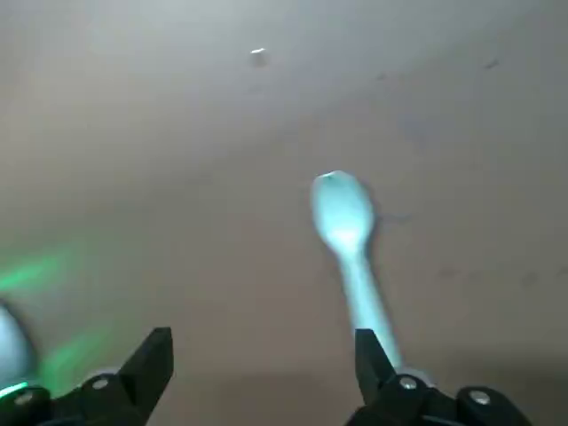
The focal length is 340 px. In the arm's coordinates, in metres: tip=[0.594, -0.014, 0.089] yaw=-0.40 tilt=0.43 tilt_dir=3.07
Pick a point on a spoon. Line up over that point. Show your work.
Spoon: pixel (342, 208)
Where the gripper would land: (323, 266)
Gap right in the picture: about 0.011 m
Gap up in the picture: about 0.041 m
Picture right, in the arm's axes = (cos(yaw), sin(yaw)) = (cos(-0.40), sin(-0.40)) = (0.921, -0.389)
Picture up, in the arm's axes = (-sin(yaw), cos(yaw)) = (0.389, 0.921)
Move = gap right * picture right + gap up * picture up = 0.011 * (0.921, -0.389) + 0.041 * (0.389, 0.921) = (0.026, 0.033) m
Target = tip + move = (0.594, -0.014) + (0.026, 0.033) = (0.620, 0.019) m
Length of the move = sqrt(0.026^2 + 0.033^2) = 0.042 m
Lined up to begin with (within 0.02 m)? 0.042 >= 0.02, so no
